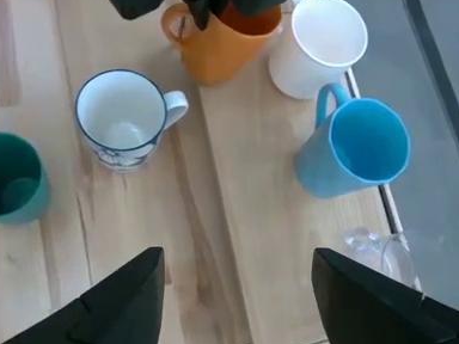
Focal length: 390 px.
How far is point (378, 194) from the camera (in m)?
0.470
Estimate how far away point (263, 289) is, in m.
0.417
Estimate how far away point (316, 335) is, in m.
0.415
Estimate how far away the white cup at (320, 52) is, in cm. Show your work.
True size ≈ 8.1 cm
Endpoints: (283, 21), (344, 72)
Size in pixels = √((344 − 283)² + (72 − 21)²) = 80 px
Distance = focal length × true size / size in pixels = 390 × 8.1 / 80 = 39.5 cm
